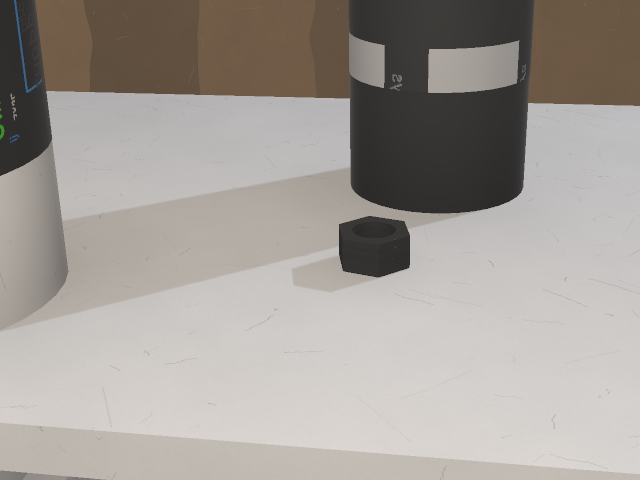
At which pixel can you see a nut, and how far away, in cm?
[374, 246], 29.0 cm

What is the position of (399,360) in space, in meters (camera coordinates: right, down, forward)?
(0.019, 0.029, 0.250)

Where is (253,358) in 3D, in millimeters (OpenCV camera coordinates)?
(-16, 29, 252)

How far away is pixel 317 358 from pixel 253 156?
159mm

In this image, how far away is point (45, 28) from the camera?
74.9cm

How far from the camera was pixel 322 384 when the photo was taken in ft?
0.788

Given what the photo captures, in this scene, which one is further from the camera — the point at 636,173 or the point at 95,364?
the point at 636,173

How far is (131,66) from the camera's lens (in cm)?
75.8

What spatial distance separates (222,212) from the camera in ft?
1.125

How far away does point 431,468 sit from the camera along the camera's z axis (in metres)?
0.214

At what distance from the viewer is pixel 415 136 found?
330 mm

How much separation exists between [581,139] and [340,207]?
0.118m

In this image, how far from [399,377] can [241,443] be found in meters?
0.043

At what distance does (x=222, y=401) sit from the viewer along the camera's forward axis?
23.4 cm

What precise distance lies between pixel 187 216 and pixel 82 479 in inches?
5.98

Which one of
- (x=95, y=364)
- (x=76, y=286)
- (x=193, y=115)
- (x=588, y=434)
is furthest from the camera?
(x=193, y=115)

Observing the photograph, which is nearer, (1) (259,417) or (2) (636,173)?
(1) (259,417)

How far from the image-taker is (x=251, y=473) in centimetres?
22.2
